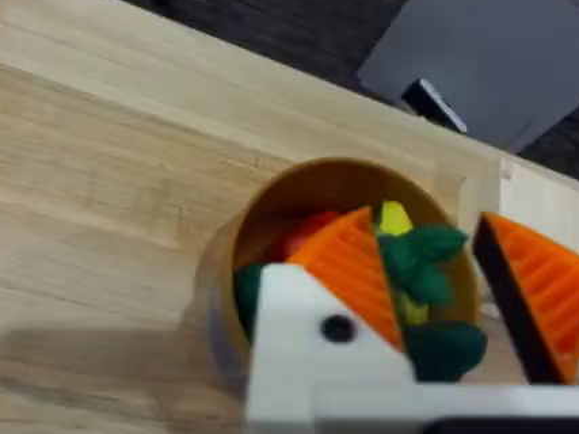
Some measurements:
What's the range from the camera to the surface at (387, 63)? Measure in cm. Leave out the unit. 156.9
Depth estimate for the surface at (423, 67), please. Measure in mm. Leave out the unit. 1522
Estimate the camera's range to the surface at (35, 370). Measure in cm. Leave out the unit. 27.0
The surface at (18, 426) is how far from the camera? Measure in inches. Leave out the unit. 10.2
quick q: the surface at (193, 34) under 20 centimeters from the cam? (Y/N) N
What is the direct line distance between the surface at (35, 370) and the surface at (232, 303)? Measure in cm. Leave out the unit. 12.9
